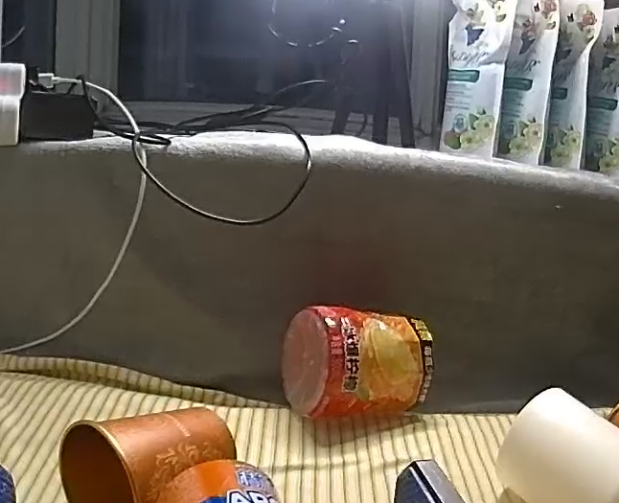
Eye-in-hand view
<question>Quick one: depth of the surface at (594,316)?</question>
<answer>around 52.3 centimetres</answer>
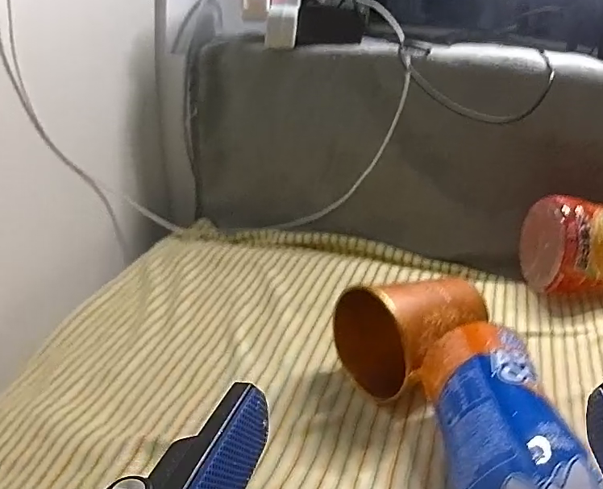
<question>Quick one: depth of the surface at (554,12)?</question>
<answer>around 46.5 centimetres</answer>
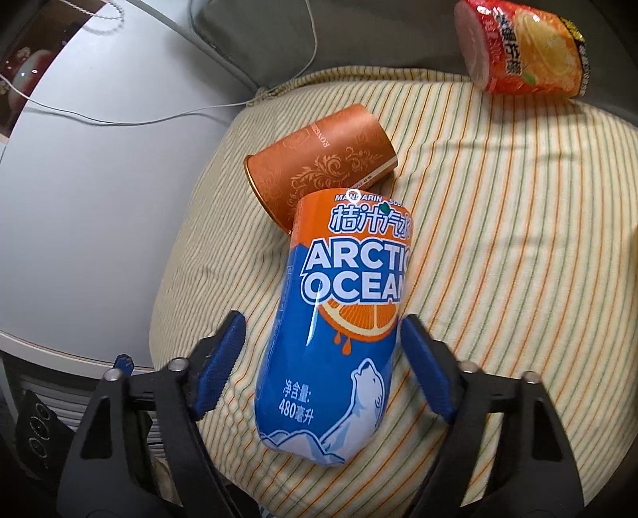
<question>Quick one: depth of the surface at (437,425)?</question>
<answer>around 9.8 centimetres</answer>
